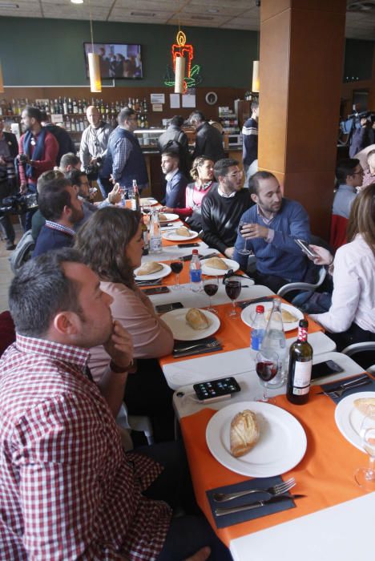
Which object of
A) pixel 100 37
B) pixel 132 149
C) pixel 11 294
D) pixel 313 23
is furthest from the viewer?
pixel 100 37

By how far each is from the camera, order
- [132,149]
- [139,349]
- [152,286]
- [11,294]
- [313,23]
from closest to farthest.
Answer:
[11,294]
[139,349]
[152,286]
[313,23]
[132,149]

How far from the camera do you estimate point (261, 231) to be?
2.63 meters

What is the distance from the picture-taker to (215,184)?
3797mm

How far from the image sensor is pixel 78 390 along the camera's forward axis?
96 cm

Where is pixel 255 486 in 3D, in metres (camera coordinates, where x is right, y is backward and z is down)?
(0.18, -1.04, 0.53)

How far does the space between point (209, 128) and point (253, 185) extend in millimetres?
3379

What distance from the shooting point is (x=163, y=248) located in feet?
10.2

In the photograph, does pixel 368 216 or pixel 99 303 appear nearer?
pixel 99 303

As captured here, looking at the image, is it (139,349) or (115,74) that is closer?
(139,349)

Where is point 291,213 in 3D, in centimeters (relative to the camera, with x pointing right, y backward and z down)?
(75, -290, -48)

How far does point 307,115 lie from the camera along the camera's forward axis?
3758 millimetres

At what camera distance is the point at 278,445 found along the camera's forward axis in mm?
1153

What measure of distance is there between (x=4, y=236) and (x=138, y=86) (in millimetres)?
4600

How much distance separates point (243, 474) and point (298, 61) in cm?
364

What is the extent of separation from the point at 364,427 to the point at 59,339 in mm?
878

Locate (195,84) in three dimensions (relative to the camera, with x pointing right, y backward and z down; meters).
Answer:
(0.19, -8.98, -4.39)

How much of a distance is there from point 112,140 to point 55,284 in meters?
4.71

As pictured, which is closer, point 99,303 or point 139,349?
point 99,303

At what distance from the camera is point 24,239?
302 cm

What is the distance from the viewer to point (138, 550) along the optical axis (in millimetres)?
1069

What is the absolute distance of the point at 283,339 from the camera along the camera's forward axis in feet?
5.20

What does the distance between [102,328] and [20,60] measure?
857cm
